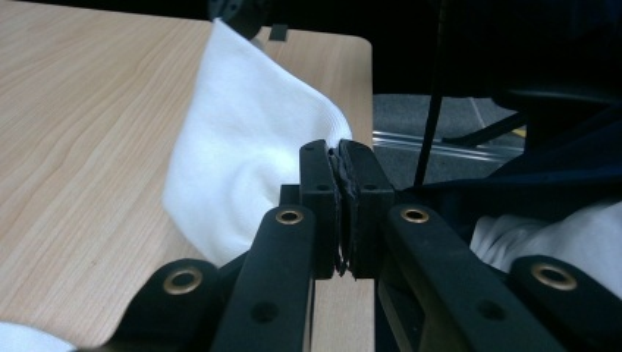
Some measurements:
From the lens, the point at <66, 231> is about 7.7 in away.
The depth of the point at <128, 255> is 7.3 in.
The extra depth of the point at <93, 123> over the point at <9, 163> is 1.4 in.
The distance between the lens and the point at <24, 24> is 15.0 in.
The z-distance from the camera to the point at <434, 245> is 2.6 in.
The distance of the point at <24, 24> from the point at <66, 231> is about 13.5 in.
Going straight from the point at <128, 255> to the point at <434, 245> covers 7.2 in.
Along the camera's viewing axis, the point at <194, 275> is 2.4 in out.
